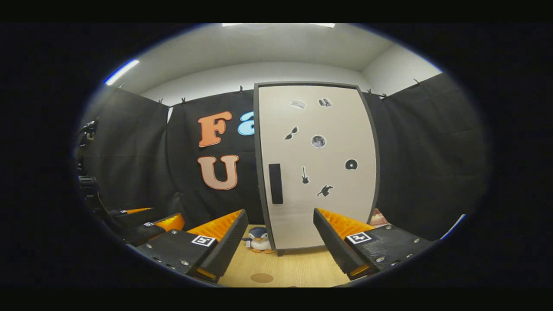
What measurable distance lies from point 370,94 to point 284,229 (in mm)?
1539

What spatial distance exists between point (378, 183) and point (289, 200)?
32.1 cm

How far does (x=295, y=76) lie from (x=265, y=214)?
1958 millimetres

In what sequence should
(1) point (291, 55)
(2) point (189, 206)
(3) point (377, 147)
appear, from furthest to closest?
(1) point (291, 55), (2) point (189, 206), (3) point (377, 147)

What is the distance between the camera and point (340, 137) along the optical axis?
392mm

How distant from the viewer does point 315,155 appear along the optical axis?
393mm

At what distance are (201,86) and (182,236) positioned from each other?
205.1cm

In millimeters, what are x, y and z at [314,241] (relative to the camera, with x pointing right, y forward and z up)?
(144, 431, -365)

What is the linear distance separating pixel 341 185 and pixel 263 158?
0.852 feet

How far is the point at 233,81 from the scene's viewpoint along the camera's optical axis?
1501mm

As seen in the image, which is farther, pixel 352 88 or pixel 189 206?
pixel 189 206

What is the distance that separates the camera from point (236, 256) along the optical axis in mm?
560

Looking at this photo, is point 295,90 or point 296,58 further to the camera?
point 296,58

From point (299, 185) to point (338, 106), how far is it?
0.324m

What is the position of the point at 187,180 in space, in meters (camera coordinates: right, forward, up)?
(-0.714, 0.913, -0.196)

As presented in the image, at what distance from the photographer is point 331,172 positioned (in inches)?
15.33

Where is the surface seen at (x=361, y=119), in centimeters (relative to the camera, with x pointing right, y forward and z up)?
(29.1, 39.1, 15.4)

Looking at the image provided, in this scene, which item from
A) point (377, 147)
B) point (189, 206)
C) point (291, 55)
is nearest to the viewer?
point (377, 147)

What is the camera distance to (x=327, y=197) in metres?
0.391

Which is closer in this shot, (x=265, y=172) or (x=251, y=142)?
(x=265, y=172)

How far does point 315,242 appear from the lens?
17.01 inches

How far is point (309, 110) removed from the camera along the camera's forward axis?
40.6 centimetres

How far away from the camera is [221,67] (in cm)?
151.2
